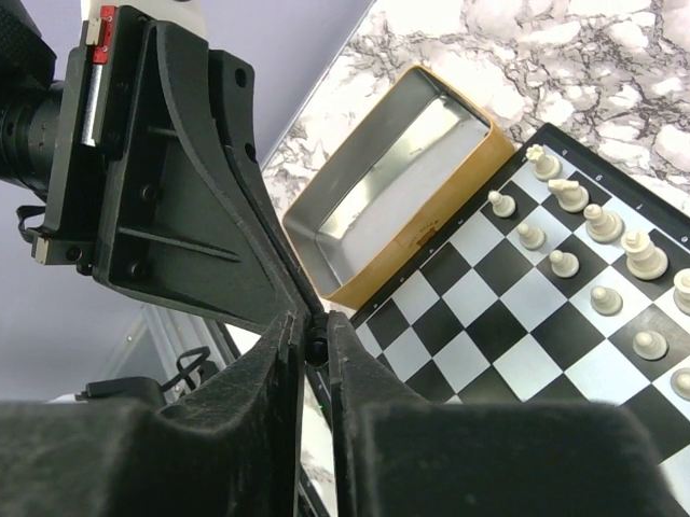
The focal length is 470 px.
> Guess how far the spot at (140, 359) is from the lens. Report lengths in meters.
0.640 m
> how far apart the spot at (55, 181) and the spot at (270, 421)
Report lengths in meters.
0.145 m
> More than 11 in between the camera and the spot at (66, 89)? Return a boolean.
False
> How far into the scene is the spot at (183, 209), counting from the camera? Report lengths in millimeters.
175 mm
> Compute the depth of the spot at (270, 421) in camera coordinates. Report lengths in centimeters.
7.0 cm
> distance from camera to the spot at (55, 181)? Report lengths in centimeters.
16.7 cm
